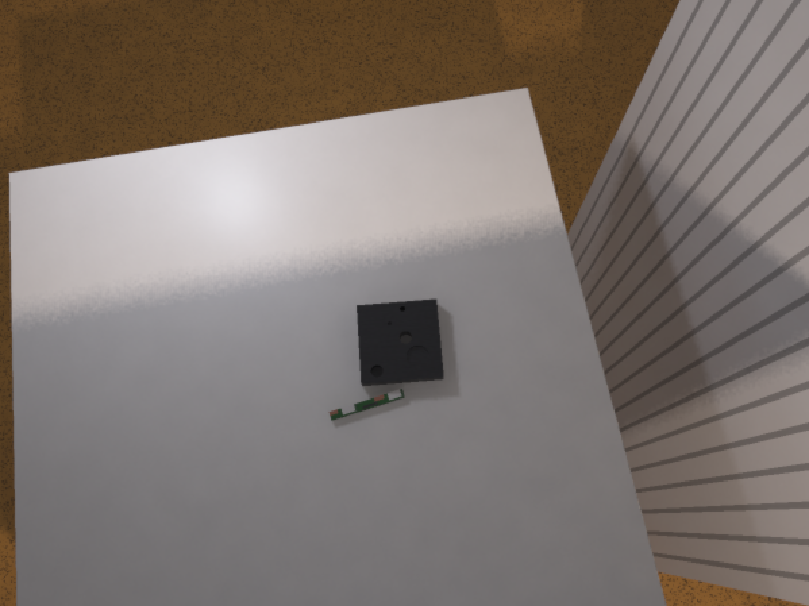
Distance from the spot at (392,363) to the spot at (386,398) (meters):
0.052
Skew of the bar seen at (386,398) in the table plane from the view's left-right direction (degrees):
17
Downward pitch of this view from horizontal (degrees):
72
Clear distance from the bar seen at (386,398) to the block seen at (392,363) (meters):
0.010
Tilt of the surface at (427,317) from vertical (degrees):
90
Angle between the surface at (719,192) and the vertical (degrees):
0
